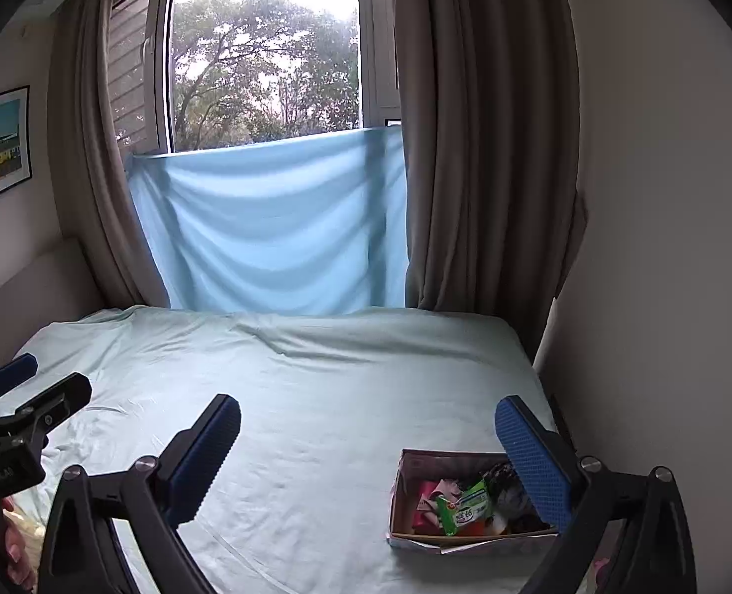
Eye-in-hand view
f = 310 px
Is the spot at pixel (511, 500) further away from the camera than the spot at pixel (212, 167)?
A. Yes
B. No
B
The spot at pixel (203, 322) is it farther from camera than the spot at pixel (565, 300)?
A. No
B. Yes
B
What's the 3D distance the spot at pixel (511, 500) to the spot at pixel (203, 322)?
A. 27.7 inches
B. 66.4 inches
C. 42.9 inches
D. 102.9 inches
C
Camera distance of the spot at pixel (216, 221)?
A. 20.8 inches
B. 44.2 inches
B
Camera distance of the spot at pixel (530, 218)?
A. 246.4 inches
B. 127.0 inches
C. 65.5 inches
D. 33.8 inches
D
